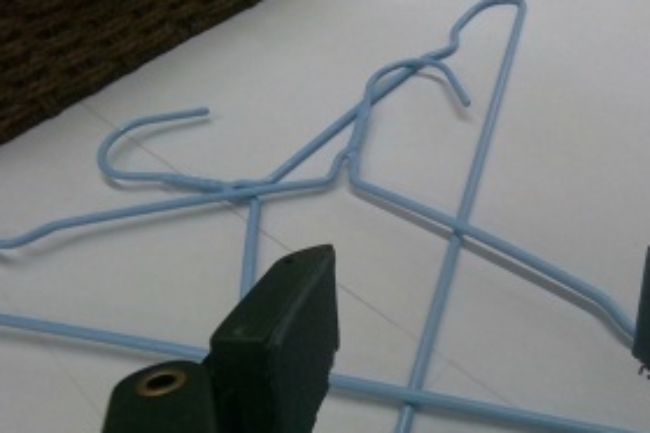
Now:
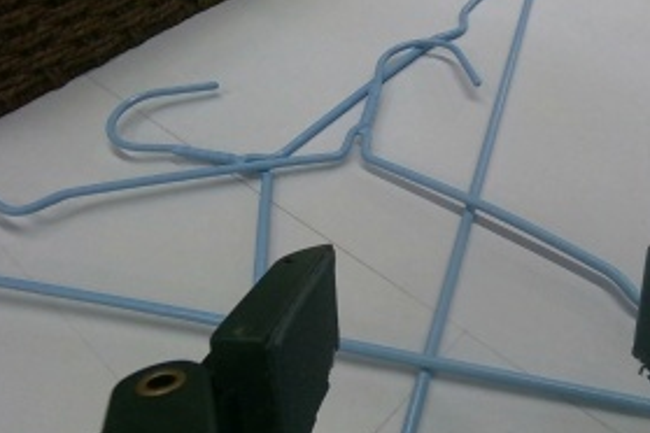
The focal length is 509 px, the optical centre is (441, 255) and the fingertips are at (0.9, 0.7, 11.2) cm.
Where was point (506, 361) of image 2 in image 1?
[493, 395]
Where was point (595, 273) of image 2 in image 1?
[584, 299]
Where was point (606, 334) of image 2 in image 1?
[596, 363]
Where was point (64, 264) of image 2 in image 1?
[52, 297]
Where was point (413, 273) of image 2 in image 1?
[399, 302]
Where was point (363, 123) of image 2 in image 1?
[351, 146]
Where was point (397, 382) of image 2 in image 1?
[380, 418]
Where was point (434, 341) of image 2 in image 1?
[419, 373]
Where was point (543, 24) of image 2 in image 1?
[535, 40]
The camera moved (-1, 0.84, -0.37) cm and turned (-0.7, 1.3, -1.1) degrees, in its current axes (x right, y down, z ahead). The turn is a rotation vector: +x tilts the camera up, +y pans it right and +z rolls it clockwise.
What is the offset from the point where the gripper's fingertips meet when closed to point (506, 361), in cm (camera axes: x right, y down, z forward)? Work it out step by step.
Match in image 1: (493, 395)
Lens distortion: small
Without the rotation = (493, 395) rotated by (0.7, -1.3, 1.1) degrees = (479, 389)
Parallax in y = 389 − 361 = 28 px
Pixels from centre = 389 − 255 = 134 px
Depth = (focal length × move down − pixels from centre × move ahead) / parallax = (509 × 0.84 − 134 × (-0.37)) / 28 = (427.56 − (-49.58)) / 28 = 477.14 / 28 = 17.0 cm
Right of the camera = (x − centre x) × depth / focal length = (506 − 441) × 17.0 / 509 = 2.2 cm
Down from the camera = (y − centre y) × depth / focal length = (361 − 255) × 17.0 / 509 = 3.5 cm
From the fingertips = (right, down, depth) − fingertips = (2.2, 3.5, 17.0) − (0.9, 0.7, 11.2) = (1.3, 2.8, 5.8) cm
Between the fingers? no
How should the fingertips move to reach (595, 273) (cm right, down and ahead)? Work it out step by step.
Match in image 1: (584, 299)
Lens distortion: small
Without the rotation = (584, 299) rotated by (0.7, -1.3, 1.1) degrees = (571, 295)
Parallax in x = 571 − 595 = -24 px
Pixels from centre = 571 − 441 = 130 px
Depth = (focal length × move right − pixels from centre × move ahead) / parallax = (509 × (-1) − 130 × (-0.37)) / (-24) = (-509 − (-48.1)) / (-24) = -460.9 / (-24) = 19.2 cm
Right of the camera = (x − centre x) × depth / focal length = (595 − 441) × 19.2 / 509 = 5.8 cm
Down from the camera = (y − centre y) × depth / focal length = (273 − 255) × 19.2 / 509 = 0.7 cm
From the fingertips = (right, down, depth) − fingertips = (5.8, 0.7, 19.2) − (0.9, 0.7, 11.2) = (4.9, 0.0, 8.0) cm
Between the fingers? no
